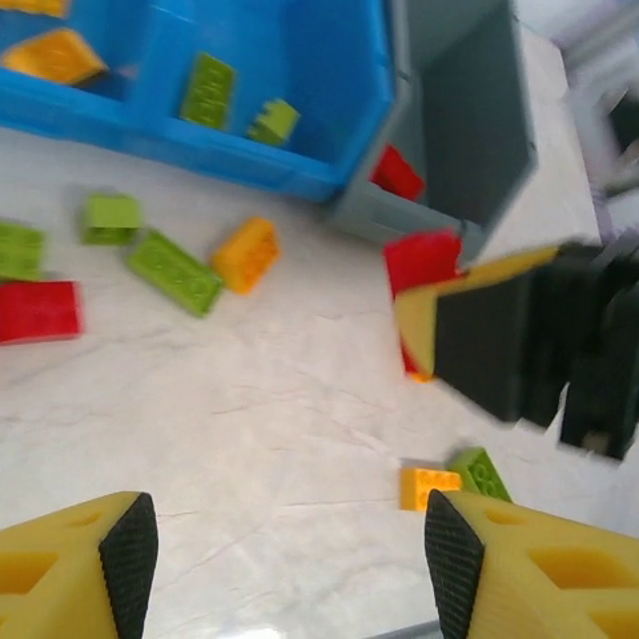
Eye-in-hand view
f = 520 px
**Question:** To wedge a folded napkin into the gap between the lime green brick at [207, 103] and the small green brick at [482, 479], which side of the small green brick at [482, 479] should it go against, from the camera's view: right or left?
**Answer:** Left

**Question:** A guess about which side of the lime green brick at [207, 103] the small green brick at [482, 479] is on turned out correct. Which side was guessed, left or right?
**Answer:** Right

